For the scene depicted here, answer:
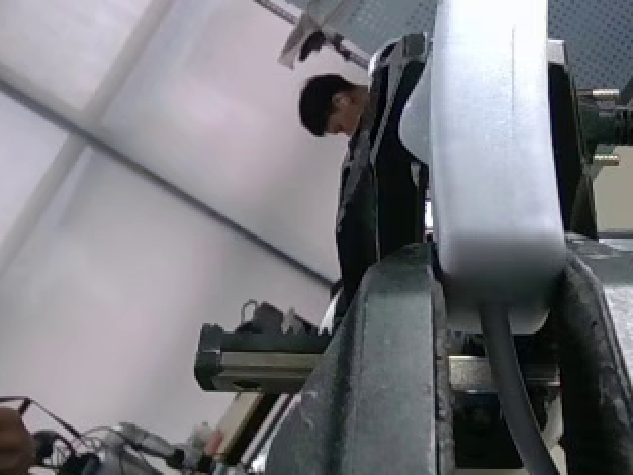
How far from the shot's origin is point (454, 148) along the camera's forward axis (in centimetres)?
8.8

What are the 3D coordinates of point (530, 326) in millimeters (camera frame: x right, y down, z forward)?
(24, 10, 89)

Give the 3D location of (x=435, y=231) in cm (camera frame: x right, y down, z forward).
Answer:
(1.3, -0.1, 8.9)

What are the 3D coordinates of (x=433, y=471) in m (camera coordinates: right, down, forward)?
(0.009, 0.018, 0.061)

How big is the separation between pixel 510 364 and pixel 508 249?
0.051ft

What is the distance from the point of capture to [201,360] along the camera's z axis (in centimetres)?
17.6

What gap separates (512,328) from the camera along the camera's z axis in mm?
90

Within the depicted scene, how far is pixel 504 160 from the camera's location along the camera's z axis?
0.09 m

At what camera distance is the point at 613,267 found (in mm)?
78

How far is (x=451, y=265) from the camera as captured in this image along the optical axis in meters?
0.09

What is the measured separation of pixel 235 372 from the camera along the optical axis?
0.17 metres

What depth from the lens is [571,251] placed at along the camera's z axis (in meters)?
0.09

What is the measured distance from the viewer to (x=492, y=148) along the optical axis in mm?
87

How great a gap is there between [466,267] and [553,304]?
0.43 inches
